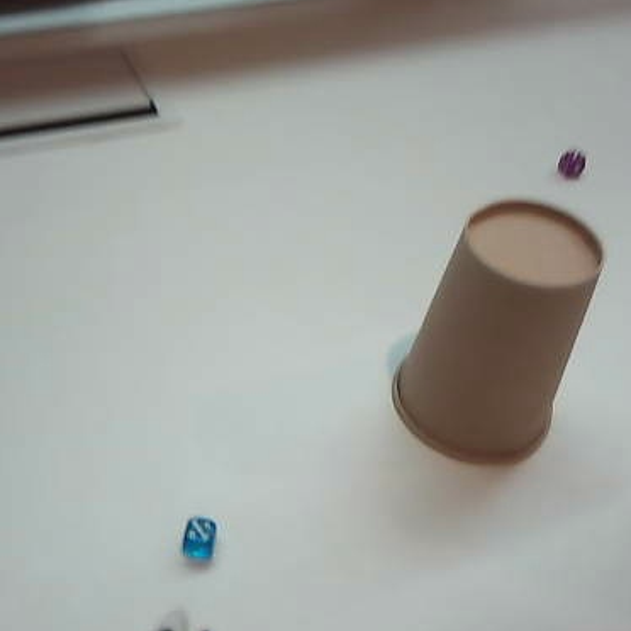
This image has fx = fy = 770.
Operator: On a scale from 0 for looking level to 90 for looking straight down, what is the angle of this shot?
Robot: Approx. 43°.
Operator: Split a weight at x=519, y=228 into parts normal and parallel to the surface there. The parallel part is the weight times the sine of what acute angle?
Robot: Approx. 2°.
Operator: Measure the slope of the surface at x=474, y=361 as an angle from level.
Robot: Approx. 86°.
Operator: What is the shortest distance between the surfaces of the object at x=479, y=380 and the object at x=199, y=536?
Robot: Approx. 10 centimetres.
